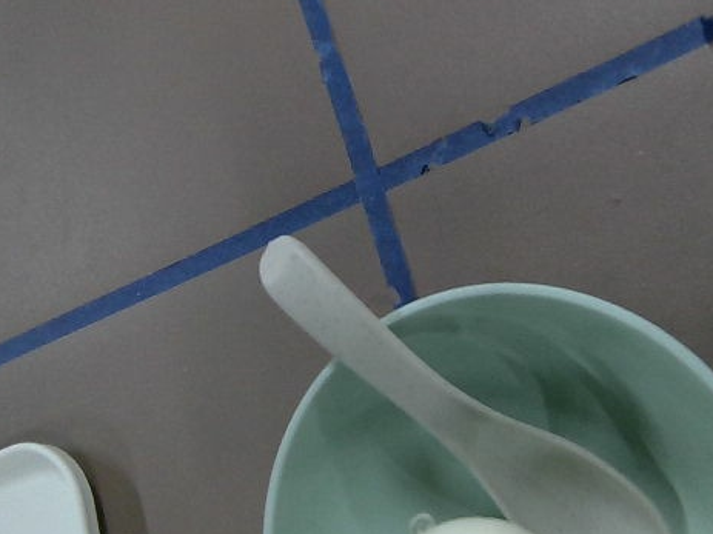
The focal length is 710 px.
* **estimated 3D distance, the spot at (173, 208) to the spot at (159, 502):** 123 mm
* **foreground pick, the spot at (444, 170) vs the spot at (173, 208):** the spot at (444, 170)
* **camera range to the spot at (501, 454):** 209 mm
* **the spot at (296, 51) camera distance:** 299 mm
* **the spot at (333, 483) distance to camera:** 219 mm
* **the spot at (159, 502) distance from lens:** 292 mm
* **estimated 3D distance, the spot at (296, 51) to the spot at (333, 483):** 176 mm
* **the spot at (444, 170) distance from the spot at (501, 454):** 106 mm
